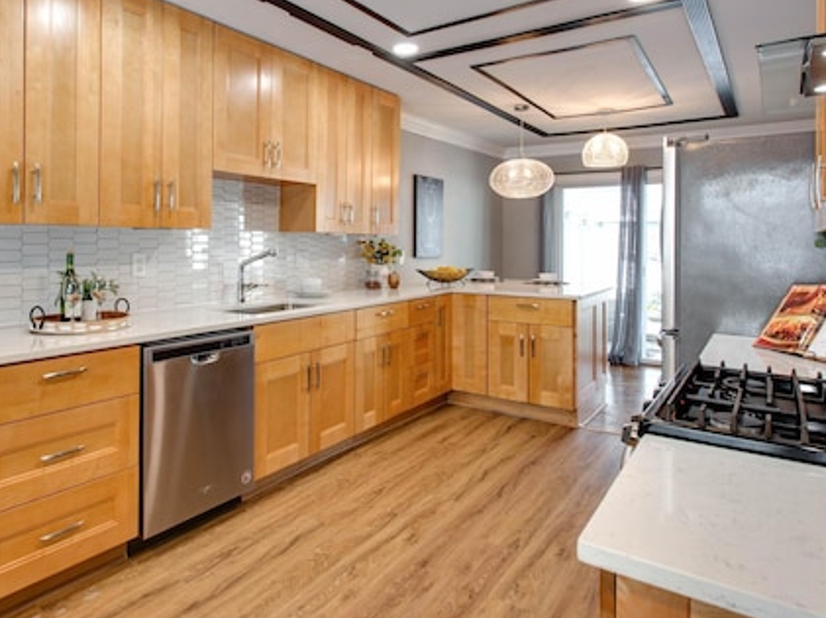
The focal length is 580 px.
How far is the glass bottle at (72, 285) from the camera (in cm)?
239.1
